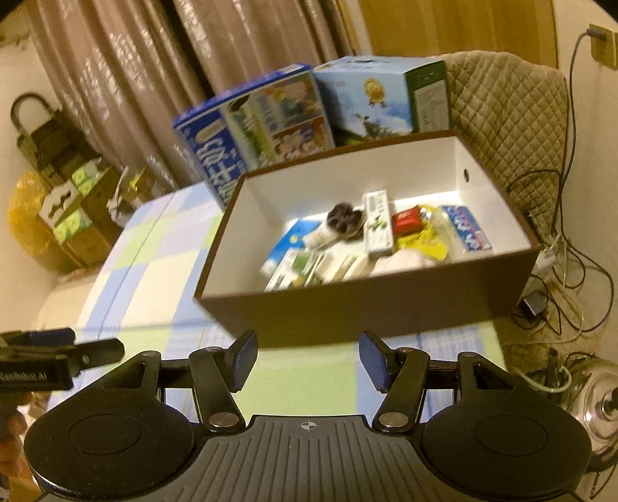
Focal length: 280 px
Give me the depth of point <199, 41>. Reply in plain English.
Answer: Somewhere near 103.6 cm.
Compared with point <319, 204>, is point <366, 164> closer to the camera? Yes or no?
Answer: Yes
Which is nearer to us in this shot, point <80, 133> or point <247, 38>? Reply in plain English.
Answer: Point <247, 38> is in front.
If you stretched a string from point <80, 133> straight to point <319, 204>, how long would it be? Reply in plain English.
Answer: Roughly 209.3 cm in a straight line.
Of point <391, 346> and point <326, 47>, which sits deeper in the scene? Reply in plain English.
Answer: Point <326, 47> lies farther out.
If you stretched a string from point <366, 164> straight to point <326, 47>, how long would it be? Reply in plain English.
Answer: Roughly 104.1 cm in a straight line.
